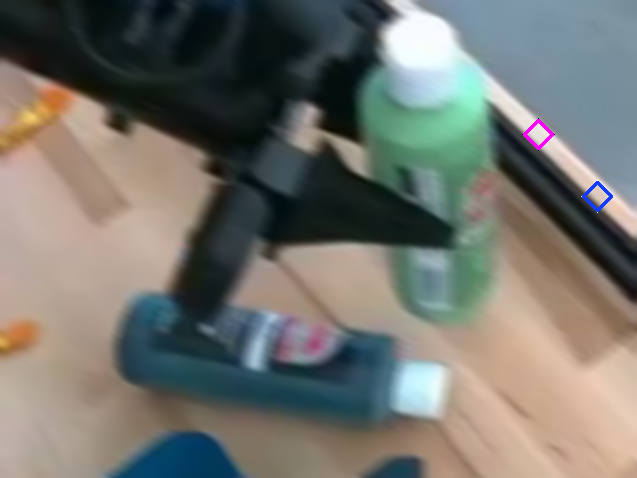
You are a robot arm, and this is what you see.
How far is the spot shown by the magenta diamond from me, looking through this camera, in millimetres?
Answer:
572 millimeters
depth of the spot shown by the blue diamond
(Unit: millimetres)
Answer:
542 millimeters
